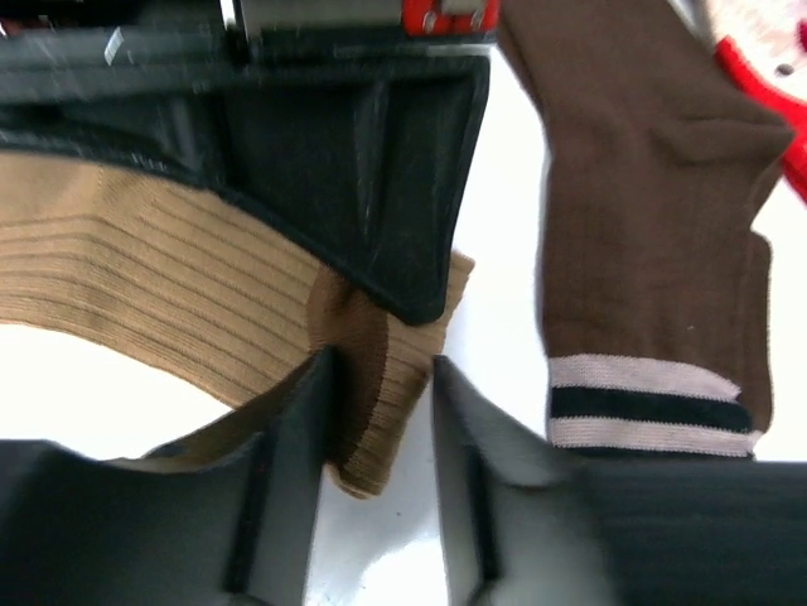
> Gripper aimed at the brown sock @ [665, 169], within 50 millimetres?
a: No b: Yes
a
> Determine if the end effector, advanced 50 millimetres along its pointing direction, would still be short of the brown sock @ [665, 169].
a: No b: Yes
b
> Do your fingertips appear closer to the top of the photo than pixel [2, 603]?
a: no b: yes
b
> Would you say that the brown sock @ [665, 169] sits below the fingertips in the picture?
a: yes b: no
b
